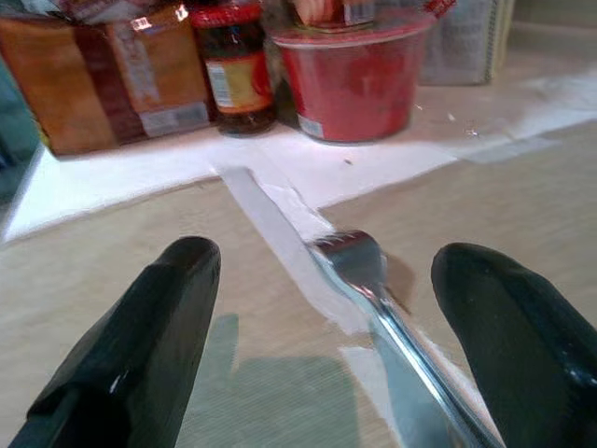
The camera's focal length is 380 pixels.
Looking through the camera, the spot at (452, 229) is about 214 mm away.
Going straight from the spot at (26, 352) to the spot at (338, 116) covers 256 mm.
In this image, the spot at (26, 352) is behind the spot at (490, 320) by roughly 101 mm.
